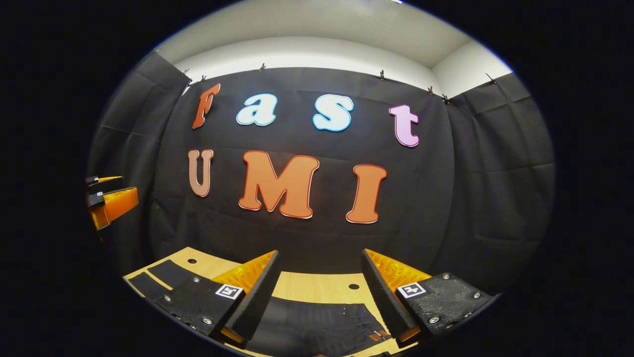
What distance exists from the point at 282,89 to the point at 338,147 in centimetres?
46.9

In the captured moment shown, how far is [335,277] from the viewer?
0.697m

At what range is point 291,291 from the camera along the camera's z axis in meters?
0.531

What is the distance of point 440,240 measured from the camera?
0.756 meters

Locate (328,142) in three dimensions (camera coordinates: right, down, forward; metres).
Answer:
(0.049, -0.209, 0.706)

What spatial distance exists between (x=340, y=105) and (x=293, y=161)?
401 mm

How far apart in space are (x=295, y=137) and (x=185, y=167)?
26.63 inches

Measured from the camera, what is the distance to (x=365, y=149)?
0.710 m

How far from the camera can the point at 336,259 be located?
727 millimetres

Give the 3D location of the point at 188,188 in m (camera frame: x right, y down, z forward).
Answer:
(-0.733, 0.037, 0.681)

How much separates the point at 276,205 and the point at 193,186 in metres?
0.506

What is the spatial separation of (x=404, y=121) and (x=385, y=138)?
186 millimetres

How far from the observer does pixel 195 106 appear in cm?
67.0

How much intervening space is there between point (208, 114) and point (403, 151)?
3.604 ft

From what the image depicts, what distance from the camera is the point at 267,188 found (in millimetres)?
699

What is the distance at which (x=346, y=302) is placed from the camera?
482 millimetres

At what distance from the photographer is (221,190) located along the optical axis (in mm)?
695

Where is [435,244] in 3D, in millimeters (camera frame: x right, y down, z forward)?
(766, 457, 756)
